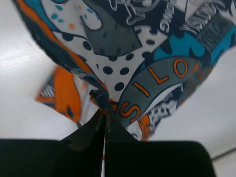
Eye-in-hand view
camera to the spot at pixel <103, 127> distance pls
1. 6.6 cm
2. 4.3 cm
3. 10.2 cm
3

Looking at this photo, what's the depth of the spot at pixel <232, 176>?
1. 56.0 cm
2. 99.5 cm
1

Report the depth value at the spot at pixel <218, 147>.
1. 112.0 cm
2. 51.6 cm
2

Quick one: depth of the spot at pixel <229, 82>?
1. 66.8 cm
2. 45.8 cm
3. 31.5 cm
2

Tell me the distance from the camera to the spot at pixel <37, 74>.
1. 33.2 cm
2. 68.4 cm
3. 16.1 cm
1

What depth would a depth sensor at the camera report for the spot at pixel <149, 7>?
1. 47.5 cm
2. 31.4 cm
2

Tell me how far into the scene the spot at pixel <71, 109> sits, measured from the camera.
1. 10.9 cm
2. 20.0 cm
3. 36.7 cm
3

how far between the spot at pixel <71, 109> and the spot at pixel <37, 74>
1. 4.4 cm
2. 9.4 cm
2

